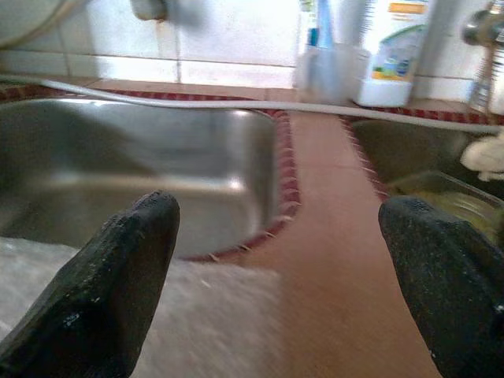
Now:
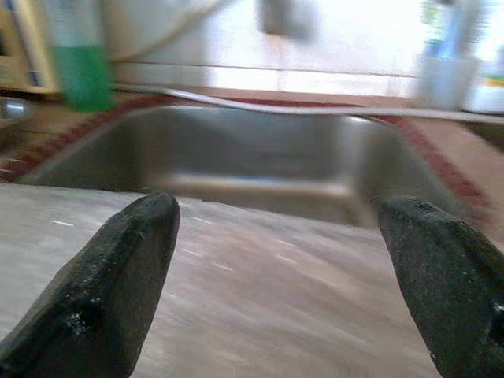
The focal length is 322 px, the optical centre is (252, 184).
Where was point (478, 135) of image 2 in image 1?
[348, 130]
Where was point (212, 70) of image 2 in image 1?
[101, 59]
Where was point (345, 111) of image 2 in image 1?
[234, 104]
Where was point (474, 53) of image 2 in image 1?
[361, 45]
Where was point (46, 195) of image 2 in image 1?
out of view
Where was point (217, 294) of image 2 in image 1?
out of view
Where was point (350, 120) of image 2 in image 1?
[237, 114]
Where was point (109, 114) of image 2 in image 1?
out of view
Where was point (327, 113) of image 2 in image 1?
[212, 107]
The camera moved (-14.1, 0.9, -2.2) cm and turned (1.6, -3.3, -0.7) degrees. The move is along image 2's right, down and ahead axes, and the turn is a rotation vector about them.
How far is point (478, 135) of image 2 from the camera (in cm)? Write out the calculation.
In image 1: (348, 130)
Lens distortion: small
With the camera's turn undone = (348, 130) rotated by (-1.6, 3.3, 0.7) degrees = (369, 140)
Shift in x = 369 - 478 = -109 px
Pixels from centre = 369 - 252 = 117 px
Depth = (focal length × move right - pixels from centre × move ahead) / shift = (322 × (-14.1) - 117 × (-2.2)) / (-109) = (-4540.2 - (-257.4)) / (-109) = -4282.8 / (-109) = 39.3 cm
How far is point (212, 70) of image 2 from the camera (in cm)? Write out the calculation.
In image 1: (101, 59)
Lens distortion: small
With the camera's turn undone = (101, 59) rotated by (-1.6, 3.3, 0.7) degrees = (126, 70)
Shift in x = 126 - 212 = -86 px
Pixels from centre = 126 - 252 = -126 px
Depth = (focal length × move right - pixels from centre × move ahead) / shift = (322 × (-14.1) - (-126) × (-2.2)) / (-86) = (-4540.2 - 277.2) / (-86) = -4817.4 / (-86) = 56.0 cm
